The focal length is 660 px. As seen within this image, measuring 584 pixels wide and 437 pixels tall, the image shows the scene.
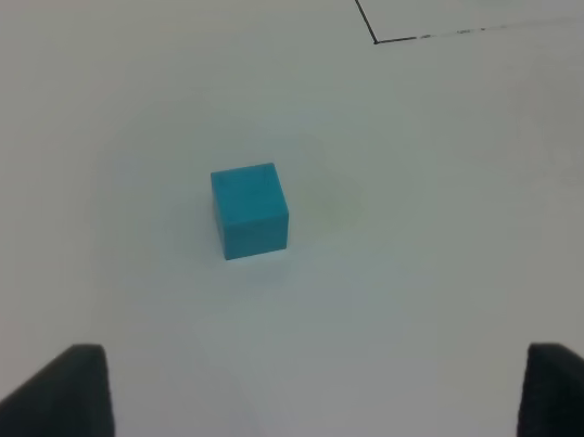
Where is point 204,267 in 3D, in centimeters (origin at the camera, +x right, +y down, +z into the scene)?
(-5.2, 2.9, 39.0)

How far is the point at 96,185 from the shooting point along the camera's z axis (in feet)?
1.386

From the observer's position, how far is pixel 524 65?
1.692ft

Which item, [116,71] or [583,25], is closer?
[116,71]

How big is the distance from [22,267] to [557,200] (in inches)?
13.24

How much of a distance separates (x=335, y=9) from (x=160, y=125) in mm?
192

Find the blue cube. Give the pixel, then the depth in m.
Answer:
(250, 209), 0.374 m

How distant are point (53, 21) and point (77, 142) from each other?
13.5cm

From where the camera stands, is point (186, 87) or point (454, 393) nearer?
point (454, 393)

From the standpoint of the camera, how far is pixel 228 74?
493mm

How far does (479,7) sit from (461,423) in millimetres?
366

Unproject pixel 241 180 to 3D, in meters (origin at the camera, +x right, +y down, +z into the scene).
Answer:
(-0.030, -0.022, 0.387)

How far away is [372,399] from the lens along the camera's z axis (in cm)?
34.8

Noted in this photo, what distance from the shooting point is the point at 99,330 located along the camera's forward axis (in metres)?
0.362

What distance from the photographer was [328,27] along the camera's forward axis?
0.533m

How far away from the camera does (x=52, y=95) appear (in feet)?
1.540

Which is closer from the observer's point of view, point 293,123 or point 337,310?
point 337,310

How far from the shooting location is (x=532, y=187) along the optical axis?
1.448 feet
